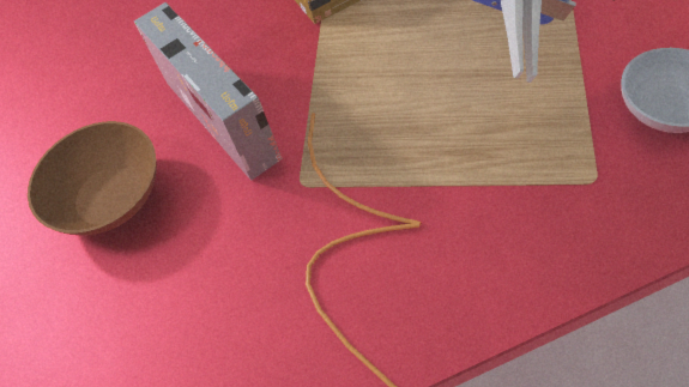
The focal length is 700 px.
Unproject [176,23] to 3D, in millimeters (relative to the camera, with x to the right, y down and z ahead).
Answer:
(-171, -173, 701)

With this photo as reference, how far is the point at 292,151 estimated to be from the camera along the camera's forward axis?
721mm

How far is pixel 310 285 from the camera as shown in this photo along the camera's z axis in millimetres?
634

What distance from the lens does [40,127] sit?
31.17 inches

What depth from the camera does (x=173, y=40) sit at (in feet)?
2.261

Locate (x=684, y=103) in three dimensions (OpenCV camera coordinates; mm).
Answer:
(331, -88, 676)

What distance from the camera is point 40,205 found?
69.0 centimetres

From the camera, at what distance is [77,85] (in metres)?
0.819

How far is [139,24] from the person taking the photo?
70.9cm

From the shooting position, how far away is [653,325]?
1435 mm

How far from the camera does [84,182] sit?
734 mm
